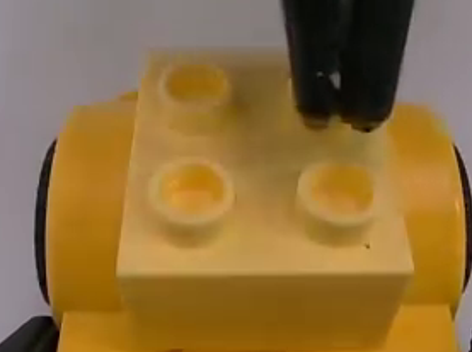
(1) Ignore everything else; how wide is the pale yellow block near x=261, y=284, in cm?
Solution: 3.0 centimeters.
